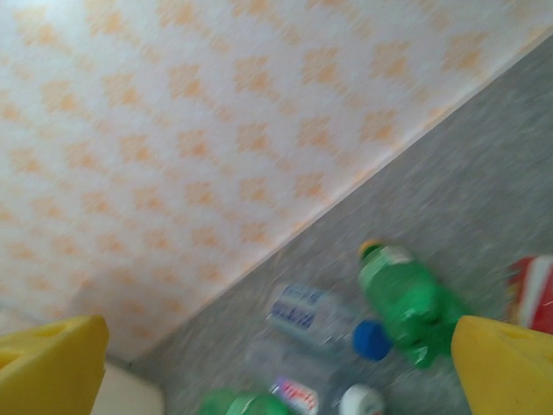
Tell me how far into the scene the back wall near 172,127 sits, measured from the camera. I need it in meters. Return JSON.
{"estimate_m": 0.519}
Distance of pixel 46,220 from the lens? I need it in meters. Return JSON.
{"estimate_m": 0.634}
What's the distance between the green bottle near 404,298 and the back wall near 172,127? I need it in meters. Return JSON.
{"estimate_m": 0.411}
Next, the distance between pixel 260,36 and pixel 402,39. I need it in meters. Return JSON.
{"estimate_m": 0.185}
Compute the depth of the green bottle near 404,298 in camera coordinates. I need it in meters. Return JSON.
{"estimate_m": 0.259}
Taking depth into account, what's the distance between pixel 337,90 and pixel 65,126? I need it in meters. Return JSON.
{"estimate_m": 0.414}
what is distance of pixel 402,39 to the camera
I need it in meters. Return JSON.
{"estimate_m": 0.437}
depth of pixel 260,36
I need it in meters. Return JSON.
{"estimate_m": 0.441}
